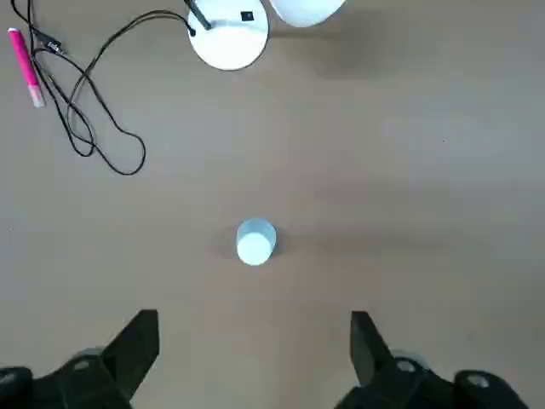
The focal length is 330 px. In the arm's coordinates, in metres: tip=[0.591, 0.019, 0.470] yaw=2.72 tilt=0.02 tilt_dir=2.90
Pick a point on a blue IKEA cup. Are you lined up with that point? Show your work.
Blue IKEA cup: pixel (255, 243)
Where the gripper would land: (268, 205)
Error right in the image ~ -0.020 m
Error up in the image ~ -0.054 m
Image right, in the arm's axes = (cos(yaw), sin(yaw)) = (cos(2.72), sin(2.72)) = (-0.912, 0.409)
Image up, in the arm's axes = (-sin(yaw), cos(yaw)) = (-0.409, -0.912)
Move = error right * image right + error up * image up = -0.020 * (-0.912, 0.409) + (-0.054) * (-0.409, -0.912) = (0.040, 0.041) m
Goal = tip + move = (0.591, 0.019) + (0.040, 0.041) = (0.631, 0.060) m
Length of the move = sqrt(0.040**2 + 0.041**2) = 0.057 m
Lined up (within 0.02 m)? 0.057 >= 0.02, so no
